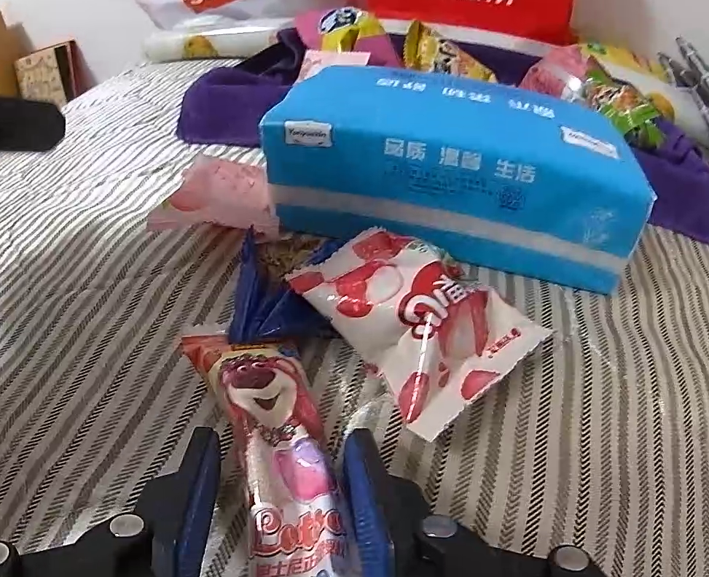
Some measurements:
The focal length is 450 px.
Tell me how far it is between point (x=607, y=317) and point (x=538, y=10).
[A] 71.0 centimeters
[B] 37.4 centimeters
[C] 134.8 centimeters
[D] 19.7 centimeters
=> B
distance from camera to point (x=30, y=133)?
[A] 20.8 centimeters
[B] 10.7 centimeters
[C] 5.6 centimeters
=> B
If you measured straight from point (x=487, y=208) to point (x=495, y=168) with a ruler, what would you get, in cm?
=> 1.8 centimeters
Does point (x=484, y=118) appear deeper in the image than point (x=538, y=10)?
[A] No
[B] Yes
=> A
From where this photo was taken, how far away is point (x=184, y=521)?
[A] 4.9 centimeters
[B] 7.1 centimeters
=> B
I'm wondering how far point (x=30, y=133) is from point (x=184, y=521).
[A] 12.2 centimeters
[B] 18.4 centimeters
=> A
